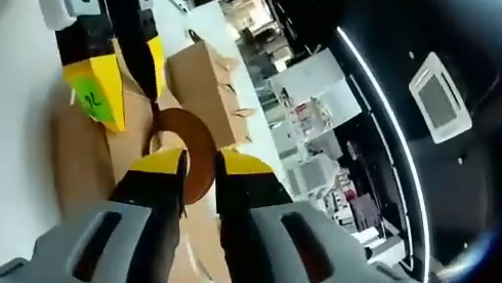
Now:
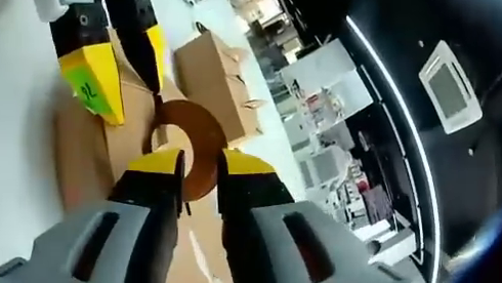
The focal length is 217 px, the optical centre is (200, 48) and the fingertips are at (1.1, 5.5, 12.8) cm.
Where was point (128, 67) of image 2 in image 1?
[128, 75]
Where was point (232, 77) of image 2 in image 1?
[223, 86]
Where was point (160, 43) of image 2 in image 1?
[159, 54]
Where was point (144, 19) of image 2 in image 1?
[147, 31]
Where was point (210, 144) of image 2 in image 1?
[204, 150]
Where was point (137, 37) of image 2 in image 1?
[139, 47]
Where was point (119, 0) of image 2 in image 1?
[123, 11]
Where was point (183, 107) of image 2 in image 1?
[179, 114]
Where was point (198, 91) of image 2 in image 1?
[190, 99]
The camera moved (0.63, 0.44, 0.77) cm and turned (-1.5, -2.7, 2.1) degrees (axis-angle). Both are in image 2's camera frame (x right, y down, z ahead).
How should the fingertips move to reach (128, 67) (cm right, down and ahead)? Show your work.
Same point in image 1: (128, 75)
Lens distortion: small
Corrected for the turn = (128, 75) rotated by (1.5, 2.7, -2.1) degrees = (140, 71)
Disparity in x = 140 − 128 = 12 px
Pixels from centre = 140 − 200 = -60 px
Depth = (focal length × move right − pixels from centre × move ahead) ÷ disparity = (217 × 0.63 − (-60) × 0.77) ÷ 12 = (136.71 − (-46.2)) ÷ 12 = 182.91 ÷ 12 = 15.2 cm
Right of the camera ≈ -5.3 cm
Down from the camera ≈ 1.3 cm
Offset = (right, down, depth) − fingertips = (-5.3, 1.3, 15.2) − (1.1, 5.5, 12.8) = (-6.4, -4.2, 2.4) cm
Between the fingers? no
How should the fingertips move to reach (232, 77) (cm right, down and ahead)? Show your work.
Same point in image 1: (223, 86)
Lens distortion: small
Corrected for the turn = (223, 86) rotated by (1.5, 2.7, -2.1) degrees = (235, 79)
Disparity in x = 235 − 232 = 3 px, too small to triangulate
Depth ≈ 34.5 cm
Right of the camera = (x − centre x) × depth ÷ focal length = (232 − 200) × 34.5 ÷ 217 = 5.1 cm
Down from the camera = (y − centre y) × depth ÷ focal length = (77 − 48) × 34.5 ÷ 217 = 4.6 cm
Offset = (right, down, depth) − fingertips = (5.1, 4.6, 34.5) − (1.1, 5.5, 12.8) = (4.0, -0.9, 21.7) cm
Between the fingers? no
